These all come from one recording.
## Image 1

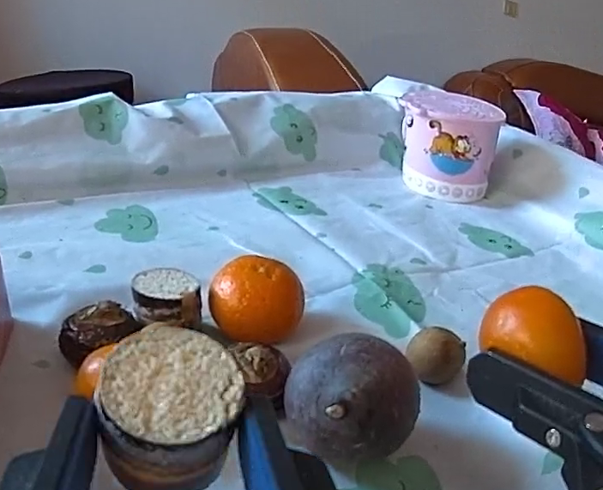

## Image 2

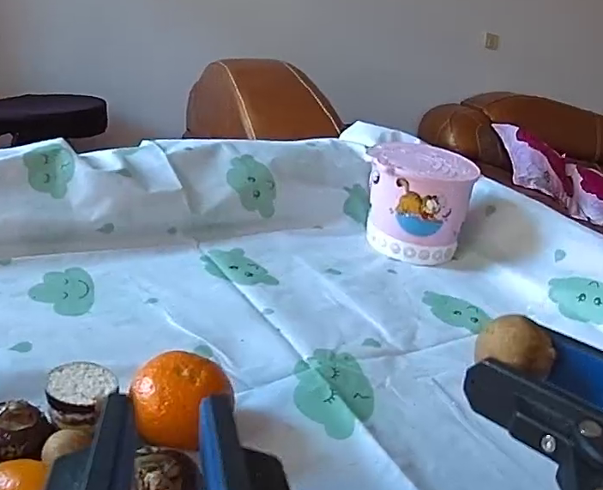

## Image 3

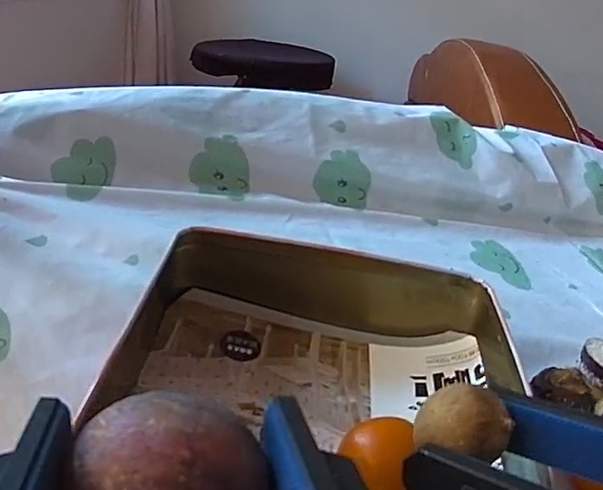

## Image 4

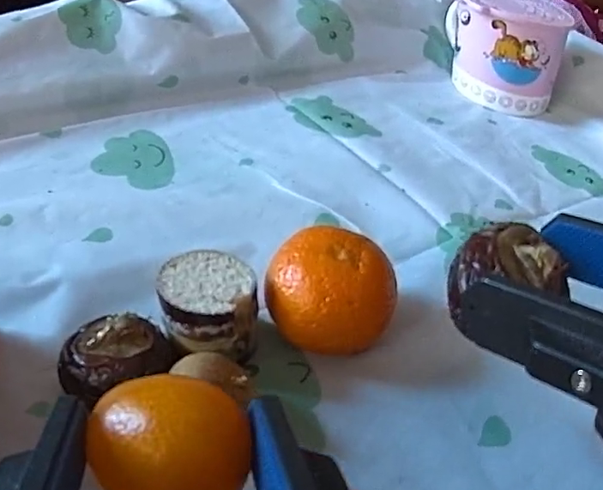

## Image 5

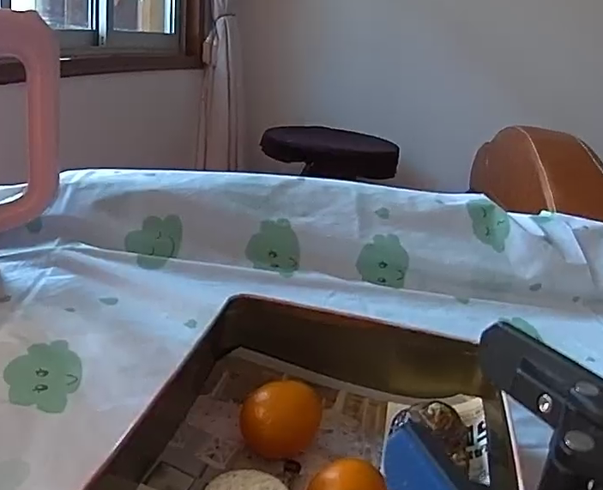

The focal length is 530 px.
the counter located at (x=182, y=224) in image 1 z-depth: 36.1 cm
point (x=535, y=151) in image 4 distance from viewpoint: 33.6 cm
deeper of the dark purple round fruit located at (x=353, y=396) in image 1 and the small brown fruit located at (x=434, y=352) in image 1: The small brown fruit
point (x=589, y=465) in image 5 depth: 8.6 cm
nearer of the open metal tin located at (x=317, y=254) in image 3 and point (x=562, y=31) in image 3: The open metal tin located at (x=317, y=254) in image 3
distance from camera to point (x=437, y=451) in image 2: 23.7 cm
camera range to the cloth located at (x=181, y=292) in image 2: 33.5 cm
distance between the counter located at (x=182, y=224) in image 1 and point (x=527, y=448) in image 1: 26.4 cm
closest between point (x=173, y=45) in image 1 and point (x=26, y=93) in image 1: Point (x=26, y=93) in image 1
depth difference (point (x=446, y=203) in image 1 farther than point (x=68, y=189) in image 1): 8.7 cm
